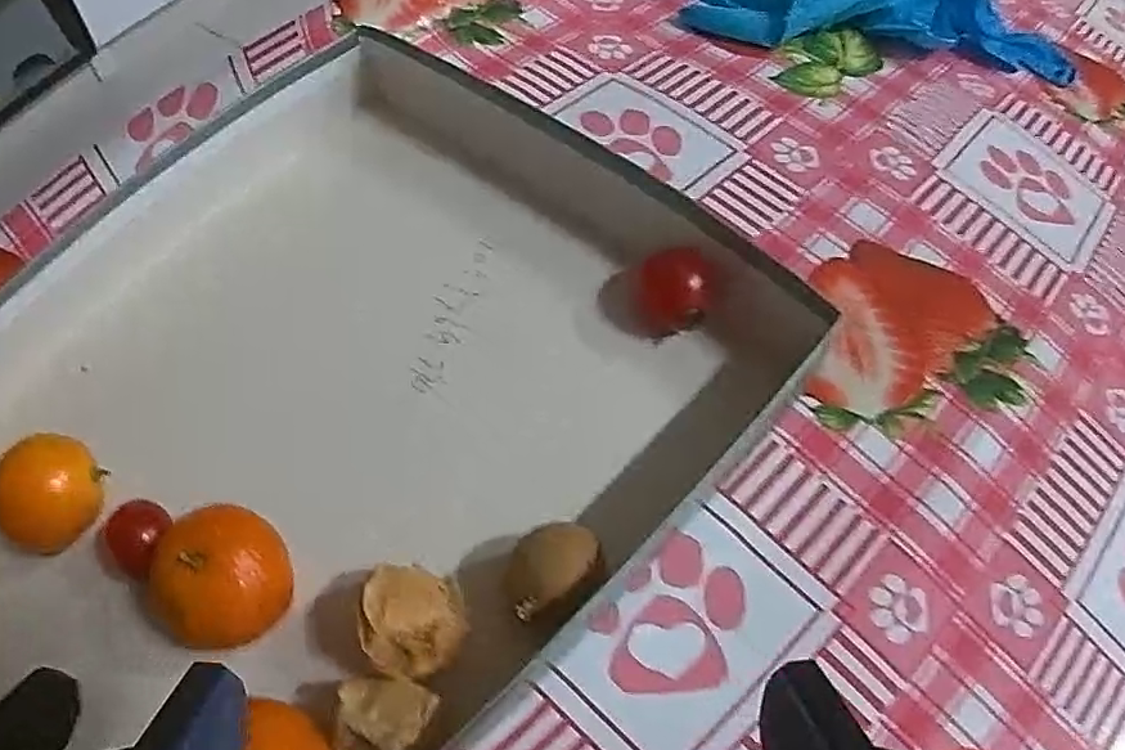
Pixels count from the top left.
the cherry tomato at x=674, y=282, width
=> Approximately 0.9 in.
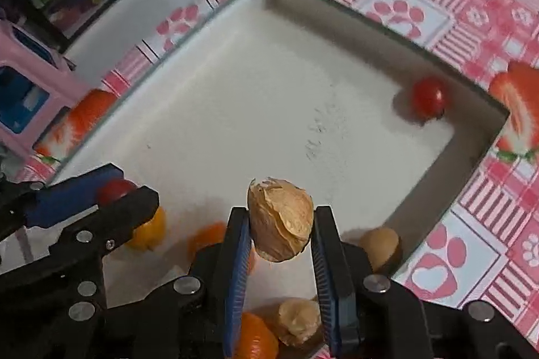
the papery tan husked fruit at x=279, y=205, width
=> Approximately 0.8 in.
